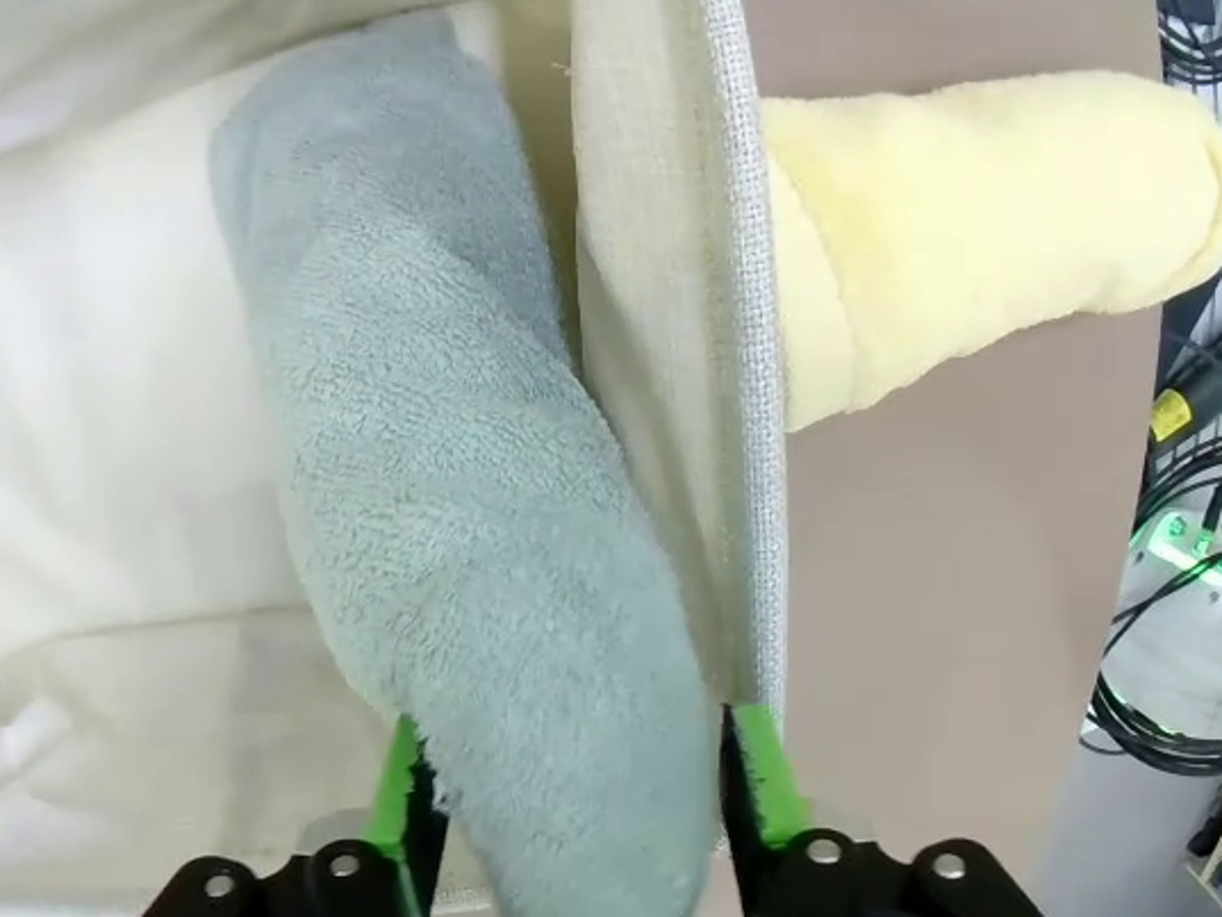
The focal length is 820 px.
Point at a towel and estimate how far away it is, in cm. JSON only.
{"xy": [490, 590], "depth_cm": 12.7}
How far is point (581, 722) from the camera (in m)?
0.117
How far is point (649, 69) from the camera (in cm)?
13.0
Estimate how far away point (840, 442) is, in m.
0.299
